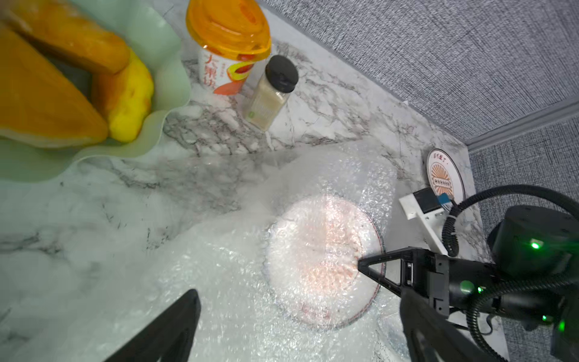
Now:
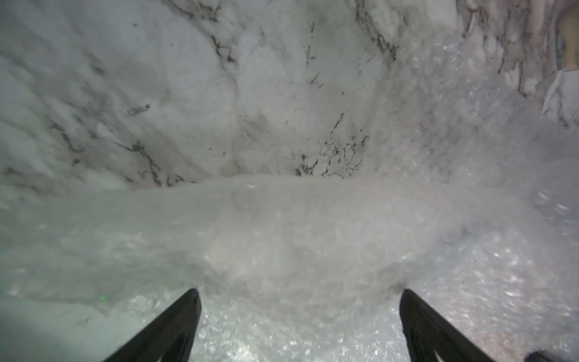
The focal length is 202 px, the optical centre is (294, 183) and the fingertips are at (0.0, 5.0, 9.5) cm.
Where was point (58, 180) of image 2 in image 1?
out of view
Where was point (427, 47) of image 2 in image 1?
[179, 170]
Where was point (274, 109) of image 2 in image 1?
[103, 255]
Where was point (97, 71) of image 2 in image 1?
out of view
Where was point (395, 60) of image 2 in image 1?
[163, 186]
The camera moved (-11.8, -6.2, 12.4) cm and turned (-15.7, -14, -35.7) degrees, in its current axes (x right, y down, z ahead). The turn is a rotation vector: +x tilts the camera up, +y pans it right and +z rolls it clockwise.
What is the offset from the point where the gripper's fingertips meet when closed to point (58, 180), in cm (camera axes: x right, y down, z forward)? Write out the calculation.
In image 1: out of view, so can't triangulate
Estimated depth ~ 10.3 cm
Right of the camera = (x - centre x) * depth / focal length = (58 - 294) * 10.3 / 202 = -12.0 cm
Down from the camera = (y - centre y) * depth / focal length = (180 - 183) * 10.3 / 202 = -0.2 cm
Offset = (right, down, depth) - fingertips = (-12.0, -0.2, 10.3) - (0.0, 5.0, 9.5) = (-12.0, -5.2, 0.8) cm
Between the fingers? no
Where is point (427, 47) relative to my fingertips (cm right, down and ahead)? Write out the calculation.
In image 1: (179, 170)
Lens distortion: small
Without the rotation = (179, 170) rotated by (15.7, 14, 35.7) degrees = (272, 67)
Shift in x = 272 - 427 = -155 px
Pixels from centre = 272 - 294 = -22 px
Depth = (focal length * move right - pixels from centre * move ahead) / shift = (202 * (-11.8) - (-22) * 12.4) / (-155) = (-2383.6 - (-272.8)) / (-155) = -2110.8 / (-155) = 13.6 cm
Right of the camera ~ 8.9 cm
Down from the camera ~ -8.6 cm
Offset = (right, down, depth) - fingertips = (8.9, -8.6, 13.6) - (0.0, 5.0, 9.5) = (8.9, -13.6, 4.1) cm
Between the fingers? no
